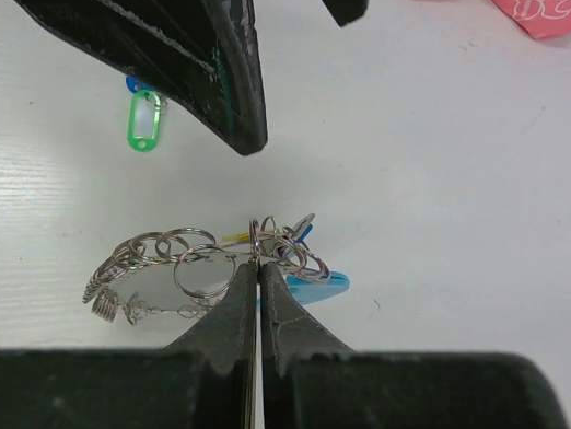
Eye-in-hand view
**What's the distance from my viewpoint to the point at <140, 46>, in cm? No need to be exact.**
Roughly 12 centimeters.

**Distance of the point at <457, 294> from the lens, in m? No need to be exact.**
Roughly 0.40 meters.

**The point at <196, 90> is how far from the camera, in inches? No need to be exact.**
Roughly 5 inches.

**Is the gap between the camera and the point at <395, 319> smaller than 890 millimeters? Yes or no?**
Yes.

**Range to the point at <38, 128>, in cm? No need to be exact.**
Roughly 30 centimeters.

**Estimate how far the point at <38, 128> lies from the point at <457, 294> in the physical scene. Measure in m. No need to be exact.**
Roughly 0.38 meters.

